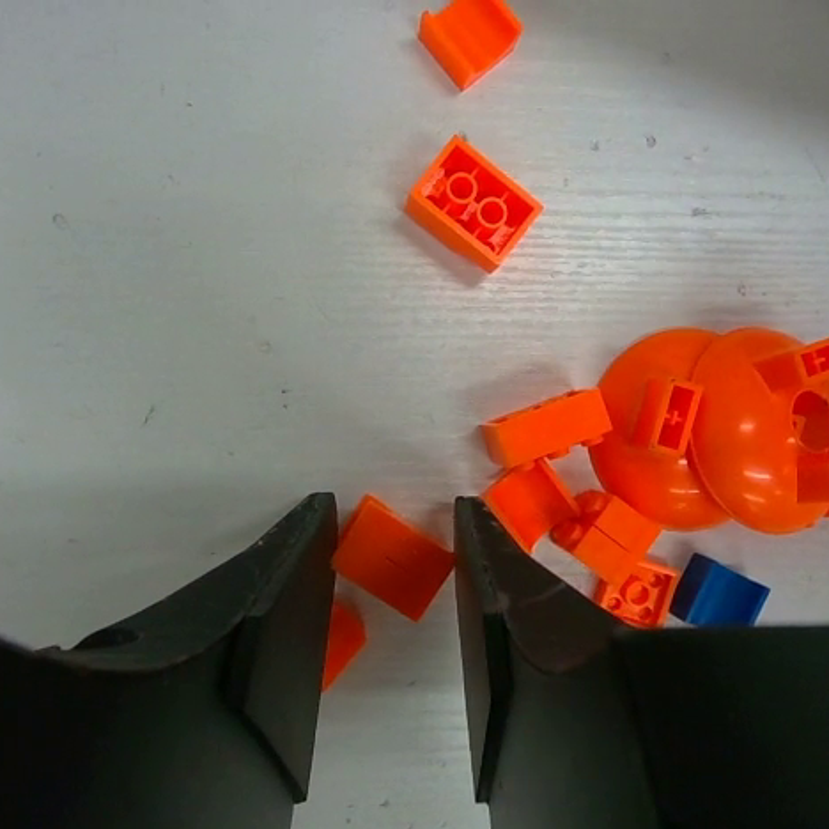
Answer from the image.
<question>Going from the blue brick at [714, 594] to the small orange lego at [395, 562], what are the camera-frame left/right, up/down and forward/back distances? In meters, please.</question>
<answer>left 0.072m, up 0.010m, back 0.012m</answer>
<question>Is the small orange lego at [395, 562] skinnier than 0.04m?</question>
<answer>yes</answer>
